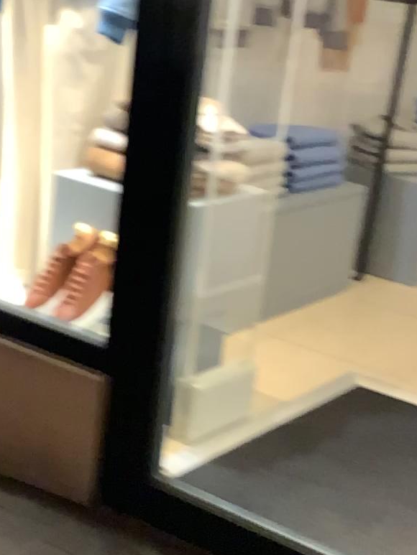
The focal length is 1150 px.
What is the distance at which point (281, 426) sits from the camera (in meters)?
3.29

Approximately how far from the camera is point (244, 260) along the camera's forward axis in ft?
9.84

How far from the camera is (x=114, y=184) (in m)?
3.09

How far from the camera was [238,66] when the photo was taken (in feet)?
12.3

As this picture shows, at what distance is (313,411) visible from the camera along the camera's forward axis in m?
3.46

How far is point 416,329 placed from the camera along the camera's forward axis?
407 centimetres

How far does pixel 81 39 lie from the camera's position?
9.90 feet
